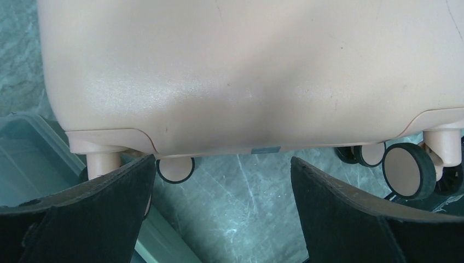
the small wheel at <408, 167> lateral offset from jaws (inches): right: 6.8
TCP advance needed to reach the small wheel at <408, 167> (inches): 1.4
